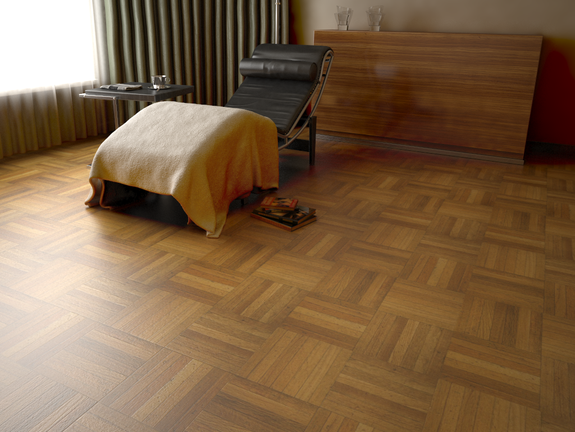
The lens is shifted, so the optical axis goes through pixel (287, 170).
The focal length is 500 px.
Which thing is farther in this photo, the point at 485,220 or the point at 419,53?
the point at 419,53

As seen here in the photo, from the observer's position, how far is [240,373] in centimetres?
142

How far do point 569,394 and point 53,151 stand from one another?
3.55m

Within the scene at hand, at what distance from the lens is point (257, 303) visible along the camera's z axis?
1.77 meters

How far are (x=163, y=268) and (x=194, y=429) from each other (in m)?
0.86

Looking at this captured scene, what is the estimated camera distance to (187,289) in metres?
1.86

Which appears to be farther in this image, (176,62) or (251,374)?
(176,62)

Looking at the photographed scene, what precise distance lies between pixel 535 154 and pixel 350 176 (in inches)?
65.7

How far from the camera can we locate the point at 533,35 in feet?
11.5

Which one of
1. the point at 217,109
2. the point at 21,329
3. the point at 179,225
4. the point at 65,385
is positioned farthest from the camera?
the point at 217,109

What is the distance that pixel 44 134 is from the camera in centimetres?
365

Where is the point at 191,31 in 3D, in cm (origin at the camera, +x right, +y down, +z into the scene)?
(-82, -119, 423)

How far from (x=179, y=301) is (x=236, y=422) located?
0.61 m

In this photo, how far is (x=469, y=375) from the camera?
143 centimetres

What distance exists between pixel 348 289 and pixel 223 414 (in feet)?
2.43

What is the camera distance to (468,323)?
1.68m

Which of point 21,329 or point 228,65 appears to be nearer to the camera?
point 21,329

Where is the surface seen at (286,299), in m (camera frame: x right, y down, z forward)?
(-0.01, 0.46, 1.80)

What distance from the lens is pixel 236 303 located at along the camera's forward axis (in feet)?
5.81

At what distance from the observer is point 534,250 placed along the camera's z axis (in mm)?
2232

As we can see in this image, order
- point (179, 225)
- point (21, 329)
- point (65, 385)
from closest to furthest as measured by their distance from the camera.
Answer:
point (65, 385)
point (21, 329)
point (179, 225)

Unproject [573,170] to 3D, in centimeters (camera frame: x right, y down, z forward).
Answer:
(199, 0, 346)

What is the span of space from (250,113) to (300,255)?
2.92ft
